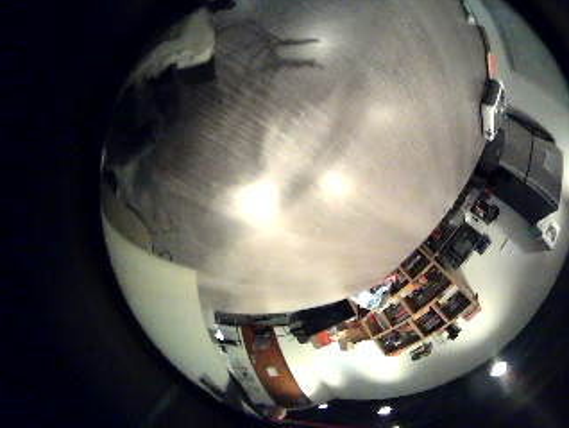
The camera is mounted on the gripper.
Please tell me the depth of the surface at (369,212) as seen from the camera. Measure in millimetres. Leave out the unit. 144
From the camera's point of view, is the surface at (287,72) or the surface at (299,242) farther away? surface at (299,242)
Depth estimate for the surface at (281,185), please. Measure in millimetres. Leave out the unit. 110
Quick one: how much further out is the surface at (238,226) than the surface at (333,178), in millimetres? Leave out the unit. 24
How far back from the lens is the surface at (274,188), in millimetres? Leave out the unit. 112
Between the surface at (281,185) and the surface at (238,226), what's the distance, in millimetres? Leave out the unit. 58
